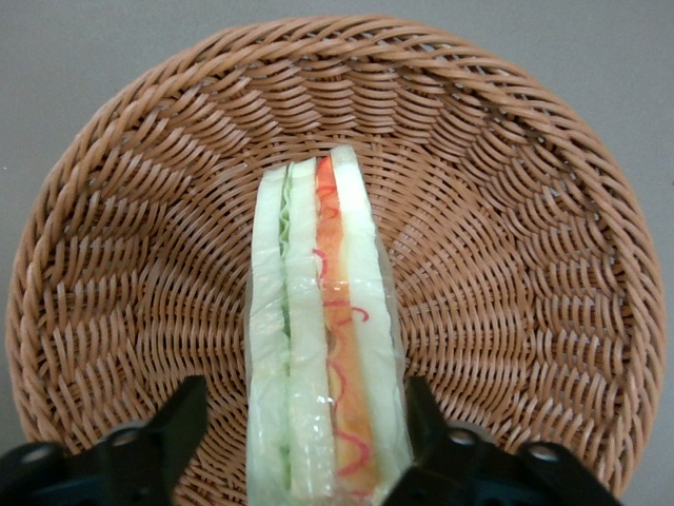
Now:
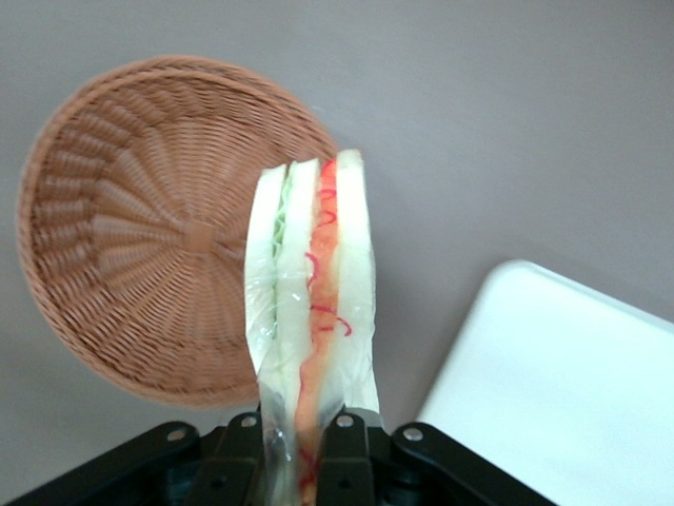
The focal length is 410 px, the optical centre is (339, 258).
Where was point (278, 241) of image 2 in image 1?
moved
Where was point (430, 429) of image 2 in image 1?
on the gripper
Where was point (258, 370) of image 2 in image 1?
moved
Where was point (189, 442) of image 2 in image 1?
on the gripper
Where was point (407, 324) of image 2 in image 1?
out of view
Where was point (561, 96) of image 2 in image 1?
out of view
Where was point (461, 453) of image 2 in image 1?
on the gripper
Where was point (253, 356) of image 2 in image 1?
moved
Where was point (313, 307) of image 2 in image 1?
moved
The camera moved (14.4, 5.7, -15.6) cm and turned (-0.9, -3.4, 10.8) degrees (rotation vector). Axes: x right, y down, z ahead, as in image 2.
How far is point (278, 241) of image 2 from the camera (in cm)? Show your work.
Same point in image 1: it moved, so can't triangulate
Estimated depth ≈ 16.0 cm
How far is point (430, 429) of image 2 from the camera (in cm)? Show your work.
Same point in image 1: it moves with the camera, so can't triangulate
Estimated depth ≈ 11.1 cm
